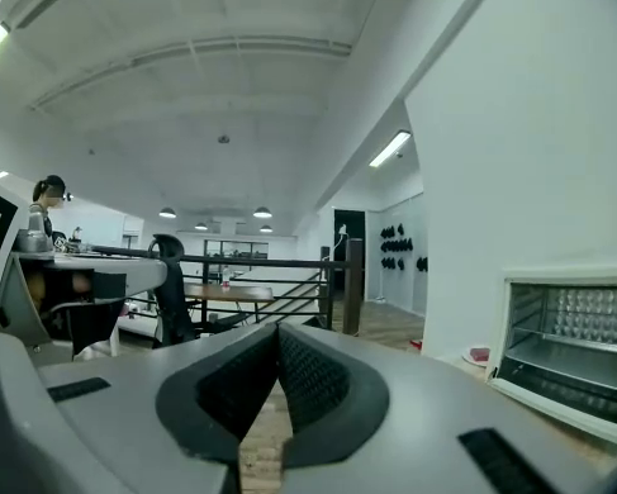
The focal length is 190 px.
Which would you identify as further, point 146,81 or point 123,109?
point 123,109

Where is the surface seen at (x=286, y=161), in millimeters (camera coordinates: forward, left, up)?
(4389, 493, 2089)

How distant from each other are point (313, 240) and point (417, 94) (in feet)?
12.66

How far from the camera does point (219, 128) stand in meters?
3.00

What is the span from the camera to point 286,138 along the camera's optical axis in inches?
139.97

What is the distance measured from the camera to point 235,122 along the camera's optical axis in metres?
2.90

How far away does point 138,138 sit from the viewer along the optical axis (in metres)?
2.67

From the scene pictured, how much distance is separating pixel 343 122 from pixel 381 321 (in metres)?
3.13

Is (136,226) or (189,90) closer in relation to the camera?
(189,90)

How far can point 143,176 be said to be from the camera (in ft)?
13.45

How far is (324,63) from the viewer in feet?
6.36

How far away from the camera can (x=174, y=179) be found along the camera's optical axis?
442.9 cm

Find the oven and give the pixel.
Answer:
(585, 348)

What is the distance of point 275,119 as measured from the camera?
2.99 m

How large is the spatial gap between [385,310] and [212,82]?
16.662ft

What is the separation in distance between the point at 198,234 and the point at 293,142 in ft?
13.34

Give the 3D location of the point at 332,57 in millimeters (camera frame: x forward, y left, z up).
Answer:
(1685, -370, 2224)

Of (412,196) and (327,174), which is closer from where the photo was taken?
(327,174)
